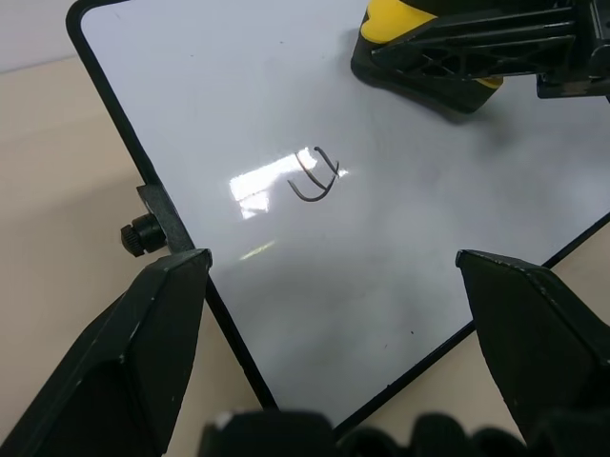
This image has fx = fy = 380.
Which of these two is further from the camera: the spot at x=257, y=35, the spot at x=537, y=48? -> the spot at x=257, y=35
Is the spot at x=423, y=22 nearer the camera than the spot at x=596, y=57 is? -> no
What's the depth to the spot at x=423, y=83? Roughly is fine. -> about 17 centimetres
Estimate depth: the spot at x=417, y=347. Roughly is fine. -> about 15 centimetres
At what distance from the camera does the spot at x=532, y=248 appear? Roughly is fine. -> about 18 centimetres
